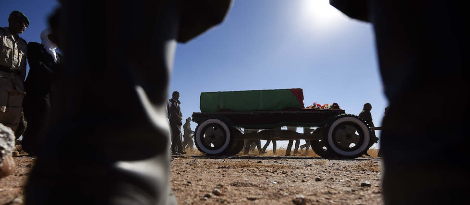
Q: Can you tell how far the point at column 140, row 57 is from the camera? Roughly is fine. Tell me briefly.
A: That's 134 cm.
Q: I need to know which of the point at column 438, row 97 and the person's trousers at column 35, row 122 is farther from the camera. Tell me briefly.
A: The person's trousers at column 35, row 122.
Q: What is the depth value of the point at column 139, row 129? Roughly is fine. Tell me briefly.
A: 130 cm from the camera.
